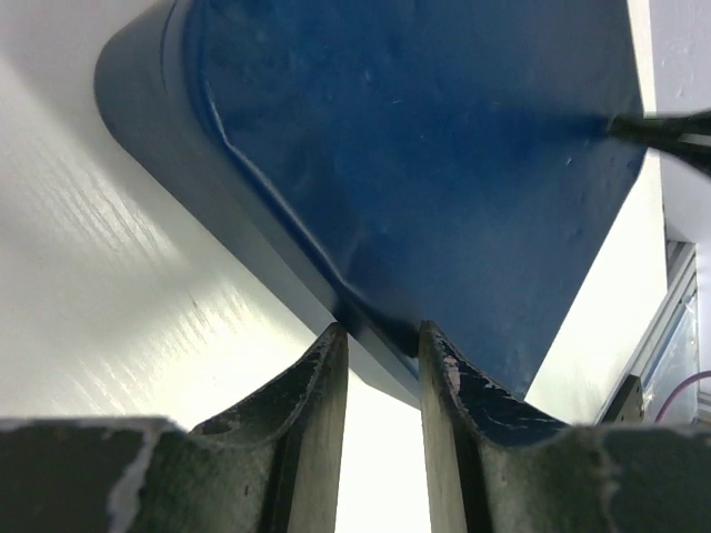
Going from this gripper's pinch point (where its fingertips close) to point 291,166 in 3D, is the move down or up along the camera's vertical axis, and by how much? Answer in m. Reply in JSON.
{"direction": "up", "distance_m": 0.041}

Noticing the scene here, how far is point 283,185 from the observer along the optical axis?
4.10 inches

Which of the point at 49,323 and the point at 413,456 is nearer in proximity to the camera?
the point at 49,323

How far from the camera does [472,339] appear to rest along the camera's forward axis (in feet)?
0.519

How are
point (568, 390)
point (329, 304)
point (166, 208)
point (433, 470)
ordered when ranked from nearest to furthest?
1. point (433, 470)
2. point (329, 304)
3. point (166, 208)
4. point (568, 390)

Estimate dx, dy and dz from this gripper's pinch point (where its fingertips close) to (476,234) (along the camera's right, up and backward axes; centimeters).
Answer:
(3.0, 2.9, -0.3)

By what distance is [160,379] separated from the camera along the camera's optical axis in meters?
0.162

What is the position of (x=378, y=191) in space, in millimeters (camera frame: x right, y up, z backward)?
(6, 19, -123)

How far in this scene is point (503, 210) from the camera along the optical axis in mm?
160

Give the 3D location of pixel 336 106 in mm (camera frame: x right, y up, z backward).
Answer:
(-4, 37, -111)

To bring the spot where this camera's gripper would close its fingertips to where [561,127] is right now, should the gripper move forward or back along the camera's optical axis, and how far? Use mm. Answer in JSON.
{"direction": "forward", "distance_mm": 30}

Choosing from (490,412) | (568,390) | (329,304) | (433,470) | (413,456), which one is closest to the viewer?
(490,412)

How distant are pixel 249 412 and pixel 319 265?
43mm

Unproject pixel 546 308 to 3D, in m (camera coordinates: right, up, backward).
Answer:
(0.077, -0.017, -0.189)

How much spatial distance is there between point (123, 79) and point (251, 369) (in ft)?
0.356

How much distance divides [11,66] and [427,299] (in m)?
0.123

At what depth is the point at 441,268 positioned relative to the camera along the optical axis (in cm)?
14.2

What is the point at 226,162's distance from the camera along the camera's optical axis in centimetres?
9.7

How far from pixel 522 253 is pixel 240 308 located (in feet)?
0.343

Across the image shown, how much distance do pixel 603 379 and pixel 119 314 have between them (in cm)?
41.6

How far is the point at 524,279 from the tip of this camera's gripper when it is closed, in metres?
0.062

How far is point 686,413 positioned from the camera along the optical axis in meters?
0.637

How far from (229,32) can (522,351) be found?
14.8 cm

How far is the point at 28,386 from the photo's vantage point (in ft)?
0.456

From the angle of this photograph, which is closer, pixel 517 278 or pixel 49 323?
pixel 49 323

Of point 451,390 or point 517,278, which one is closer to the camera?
point 451,390

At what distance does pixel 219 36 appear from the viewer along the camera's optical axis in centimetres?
9.1
